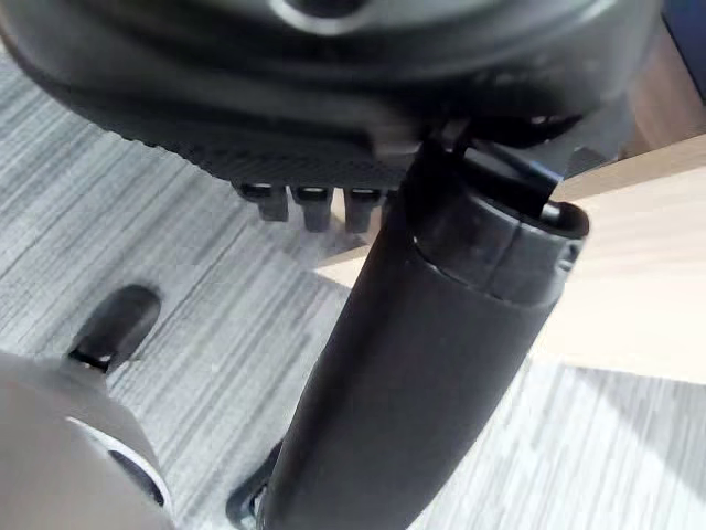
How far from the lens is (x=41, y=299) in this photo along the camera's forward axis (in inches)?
17.58

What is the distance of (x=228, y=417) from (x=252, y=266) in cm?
25.0

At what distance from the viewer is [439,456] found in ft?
0.201

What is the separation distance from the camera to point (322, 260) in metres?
0.624

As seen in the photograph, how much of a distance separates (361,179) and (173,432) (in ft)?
1.891

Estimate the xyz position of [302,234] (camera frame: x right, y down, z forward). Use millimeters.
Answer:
(-119, -88, 609)

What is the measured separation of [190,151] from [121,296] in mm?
519

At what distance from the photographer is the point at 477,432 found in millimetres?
64

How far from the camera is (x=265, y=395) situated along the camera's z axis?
56.7 centimetres

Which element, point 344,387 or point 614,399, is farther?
point 614,399

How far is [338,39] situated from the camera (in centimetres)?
3.8

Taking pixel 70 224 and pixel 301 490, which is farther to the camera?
pixel 70 224

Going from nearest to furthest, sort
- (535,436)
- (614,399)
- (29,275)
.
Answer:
(29,275)
(535,436)
(614,399)

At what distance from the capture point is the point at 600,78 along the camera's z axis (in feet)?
0.147

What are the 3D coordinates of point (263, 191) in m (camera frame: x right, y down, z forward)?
(-0.036, -0.031, 0.113)

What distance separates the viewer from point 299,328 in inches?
23.54

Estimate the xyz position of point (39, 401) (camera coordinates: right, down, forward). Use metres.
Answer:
(-0.140, 0.051, 0.139)

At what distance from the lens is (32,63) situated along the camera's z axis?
42 millimetres

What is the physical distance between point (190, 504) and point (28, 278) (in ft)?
1.306

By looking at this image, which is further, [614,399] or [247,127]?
[614,399]

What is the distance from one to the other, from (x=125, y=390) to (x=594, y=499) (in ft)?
4.075

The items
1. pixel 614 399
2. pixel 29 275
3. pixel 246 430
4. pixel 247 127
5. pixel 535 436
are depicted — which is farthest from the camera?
pixel 614 399

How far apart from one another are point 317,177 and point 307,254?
1.778ft
